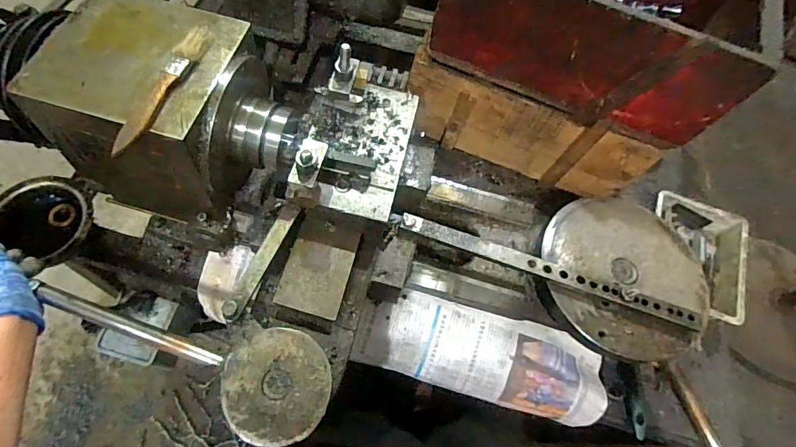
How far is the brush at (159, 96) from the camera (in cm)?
39.8
